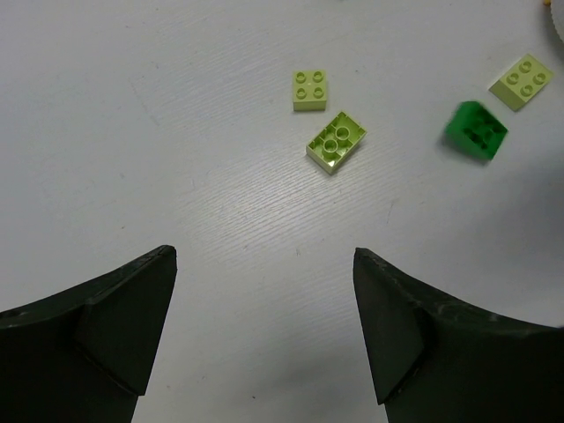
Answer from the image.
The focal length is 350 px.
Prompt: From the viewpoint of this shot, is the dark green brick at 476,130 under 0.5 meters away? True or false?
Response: true

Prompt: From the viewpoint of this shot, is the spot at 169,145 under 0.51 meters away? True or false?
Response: true

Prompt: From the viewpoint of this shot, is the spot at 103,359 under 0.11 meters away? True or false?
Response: true

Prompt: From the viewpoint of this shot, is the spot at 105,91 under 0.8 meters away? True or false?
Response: true

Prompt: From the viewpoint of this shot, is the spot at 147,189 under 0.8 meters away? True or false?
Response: true

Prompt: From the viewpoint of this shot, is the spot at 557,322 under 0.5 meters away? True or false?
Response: true

